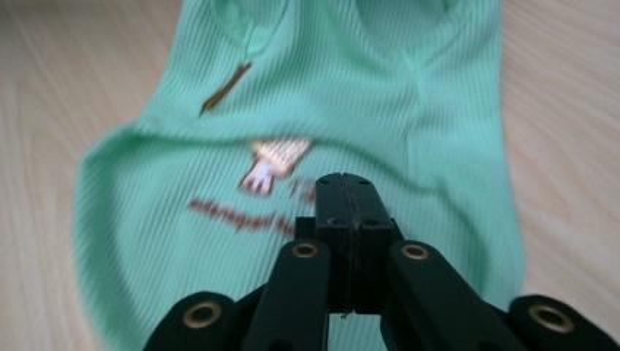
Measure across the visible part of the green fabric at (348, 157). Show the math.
Real size ~ 19.7 cm
Endpoints: (78, 182), (502, 143)
Apparent size = sqrt((502 - 78)**2 + (182 - 143)**2) = 426 px
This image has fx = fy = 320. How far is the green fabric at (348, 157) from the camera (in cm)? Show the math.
Depth = focal length * real size / apparent size = 320 * 19.7 / 426 = 14.8 cm
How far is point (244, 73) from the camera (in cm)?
16.9
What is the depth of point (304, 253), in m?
0.070
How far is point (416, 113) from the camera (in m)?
0.155
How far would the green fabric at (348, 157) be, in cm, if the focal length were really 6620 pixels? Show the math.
Depth = focal length * real size / apparent size = 6620 * 19.7 / 426 = 306.1 cm
